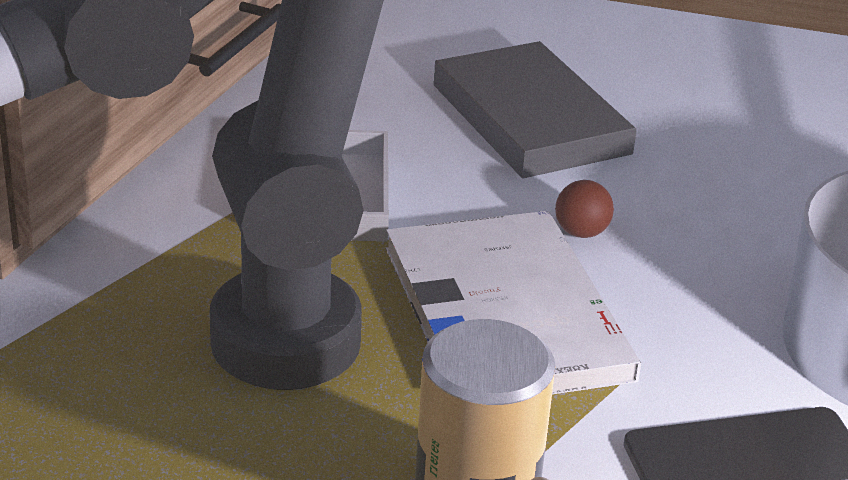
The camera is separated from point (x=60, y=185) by 1.134 m.
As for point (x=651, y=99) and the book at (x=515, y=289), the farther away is point (x=651, y=99).
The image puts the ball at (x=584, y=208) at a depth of 1.171 m.
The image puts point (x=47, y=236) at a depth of 1.137 m.
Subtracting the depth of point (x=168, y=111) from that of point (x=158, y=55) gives -0.292 m.
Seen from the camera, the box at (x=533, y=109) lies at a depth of 1.303 m.
